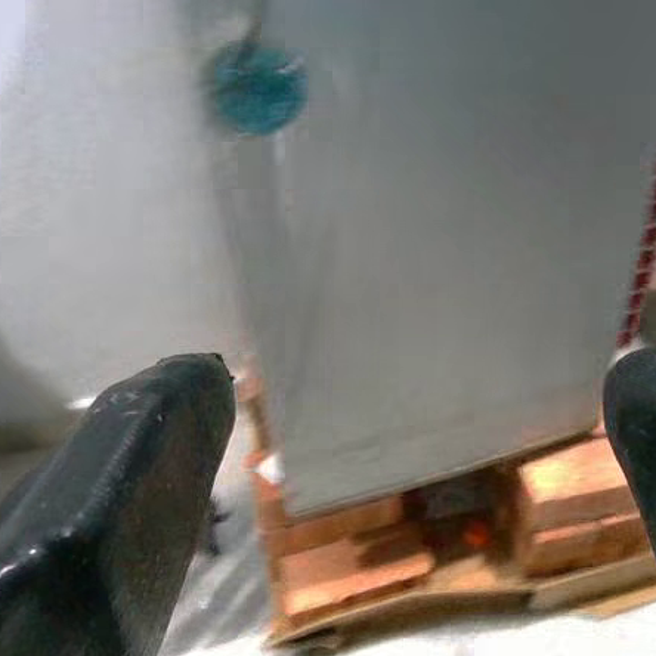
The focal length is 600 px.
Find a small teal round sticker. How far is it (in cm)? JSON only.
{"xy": [259, 84], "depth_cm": 45.8}
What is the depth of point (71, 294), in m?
1.026
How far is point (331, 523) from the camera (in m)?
0.876
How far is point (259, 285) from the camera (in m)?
0.559
